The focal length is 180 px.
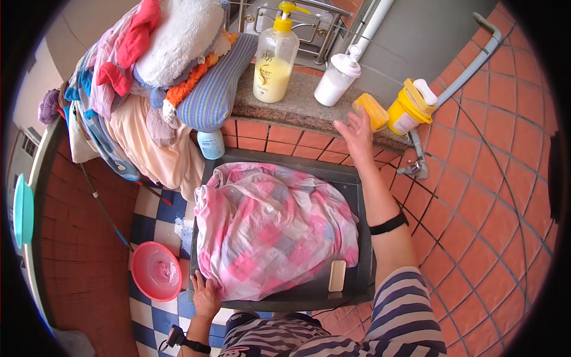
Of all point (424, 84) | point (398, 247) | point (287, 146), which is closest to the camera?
point (398, 247)

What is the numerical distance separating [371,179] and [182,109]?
421 mm

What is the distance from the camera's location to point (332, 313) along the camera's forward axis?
84.8 centimetres

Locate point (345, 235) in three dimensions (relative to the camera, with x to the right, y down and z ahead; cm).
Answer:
(24.7, 22.9, 68.0)

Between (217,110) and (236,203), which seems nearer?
(217,110)

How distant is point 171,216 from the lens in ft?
3.84

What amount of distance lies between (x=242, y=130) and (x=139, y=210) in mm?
1179

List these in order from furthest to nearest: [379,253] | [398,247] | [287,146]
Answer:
1. [287,146]
2. [379,253]
3. [398,247]

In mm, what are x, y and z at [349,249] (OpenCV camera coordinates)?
(271, 297, 683)

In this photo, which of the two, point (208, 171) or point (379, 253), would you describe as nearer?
point (379, 253)

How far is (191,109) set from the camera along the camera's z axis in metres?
0.33

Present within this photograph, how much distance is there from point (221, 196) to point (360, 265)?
2.084ft

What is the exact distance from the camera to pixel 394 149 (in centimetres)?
58.2

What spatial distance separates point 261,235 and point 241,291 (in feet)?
0.65

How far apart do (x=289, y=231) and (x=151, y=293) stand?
110.0 centimetres

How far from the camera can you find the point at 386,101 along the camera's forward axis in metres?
0.57

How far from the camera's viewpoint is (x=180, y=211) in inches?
47.43

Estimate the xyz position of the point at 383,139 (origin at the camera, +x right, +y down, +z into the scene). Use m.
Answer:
(0.337, -0.132, 0.544)

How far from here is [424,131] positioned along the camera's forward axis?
18.62 inches

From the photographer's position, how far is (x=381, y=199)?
0.32m

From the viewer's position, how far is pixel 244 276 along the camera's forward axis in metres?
0.48

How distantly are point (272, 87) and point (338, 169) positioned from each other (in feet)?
1.51

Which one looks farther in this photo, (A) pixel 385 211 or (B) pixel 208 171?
(B) pixel 208 171
